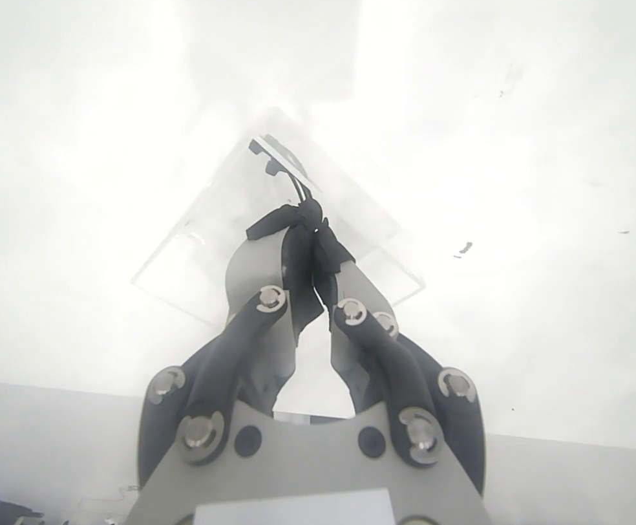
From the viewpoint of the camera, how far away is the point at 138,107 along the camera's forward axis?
0.398ft

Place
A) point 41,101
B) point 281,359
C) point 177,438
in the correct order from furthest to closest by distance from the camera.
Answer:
point 41,101 → point 281,359 → point 177,438

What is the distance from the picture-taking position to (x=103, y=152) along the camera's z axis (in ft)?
0.444

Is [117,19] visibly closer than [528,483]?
Yes

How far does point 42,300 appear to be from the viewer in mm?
207

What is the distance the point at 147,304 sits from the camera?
0.205 metres

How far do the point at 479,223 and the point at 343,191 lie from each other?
0.074m

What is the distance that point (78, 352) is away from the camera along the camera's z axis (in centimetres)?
24.6

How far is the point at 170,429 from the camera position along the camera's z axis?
0.069 meters

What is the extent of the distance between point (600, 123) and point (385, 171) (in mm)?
89

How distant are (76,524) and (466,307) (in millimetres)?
4957

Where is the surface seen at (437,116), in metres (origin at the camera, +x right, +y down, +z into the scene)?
(0.051, -0.063, 0.119)

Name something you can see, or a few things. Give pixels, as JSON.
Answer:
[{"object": "clear plate", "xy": [362, 203]}, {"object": "black zip tie", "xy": [300, 190]}]

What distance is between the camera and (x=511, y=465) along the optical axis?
2.041m

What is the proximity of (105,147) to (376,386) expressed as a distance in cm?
15.9

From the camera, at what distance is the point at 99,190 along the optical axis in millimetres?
149

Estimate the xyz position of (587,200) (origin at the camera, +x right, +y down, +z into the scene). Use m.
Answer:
(0.131, -0.031, 0.140)

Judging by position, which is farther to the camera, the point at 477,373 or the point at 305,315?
the point at 477,373
